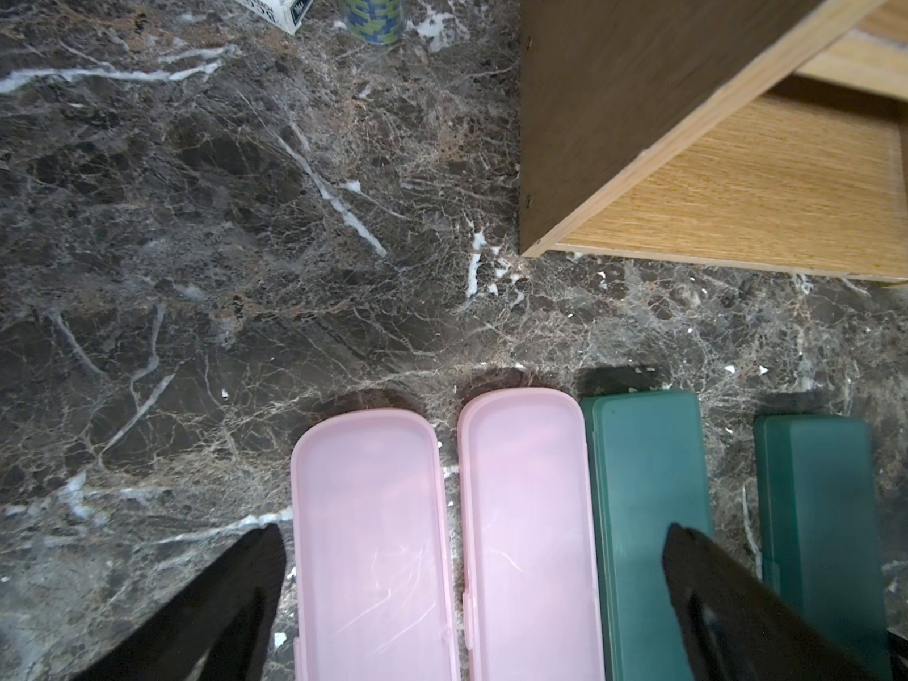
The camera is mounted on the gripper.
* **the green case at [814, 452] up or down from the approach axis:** Down.
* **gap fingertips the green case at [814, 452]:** 27 cm.
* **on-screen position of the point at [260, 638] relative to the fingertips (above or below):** Below.
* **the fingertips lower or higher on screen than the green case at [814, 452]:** Lower.
